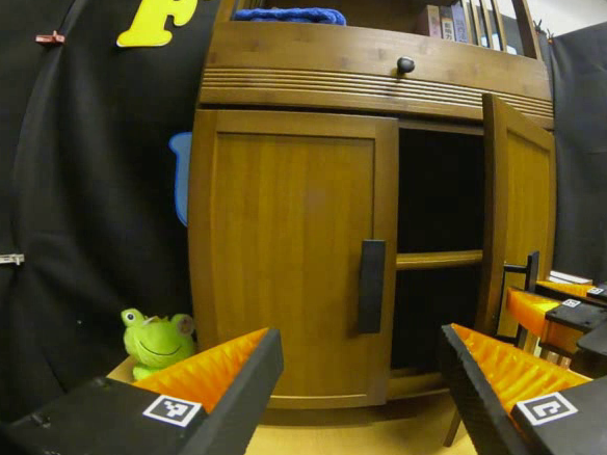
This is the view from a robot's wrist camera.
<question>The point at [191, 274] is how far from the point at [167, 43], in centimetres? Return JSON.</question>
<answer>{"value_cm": 81.3}</answer>
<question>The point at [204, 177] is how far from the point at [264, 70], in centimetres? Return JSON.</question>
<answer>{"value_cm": 18.9}</answer>
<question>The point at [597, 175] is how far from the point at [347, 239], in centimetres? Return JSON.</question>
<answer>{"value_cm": 115.6}</answer>
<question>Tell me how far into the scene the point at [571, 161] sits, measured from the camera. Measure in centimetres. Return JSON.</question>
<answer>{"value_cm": 99.6}</answer>
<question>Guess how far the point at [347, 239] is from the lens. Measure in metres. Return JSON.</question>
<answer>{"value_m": 0.448}</answer>
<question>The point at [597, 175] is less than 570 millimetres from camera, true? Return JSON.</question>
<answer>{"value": false}</answer>
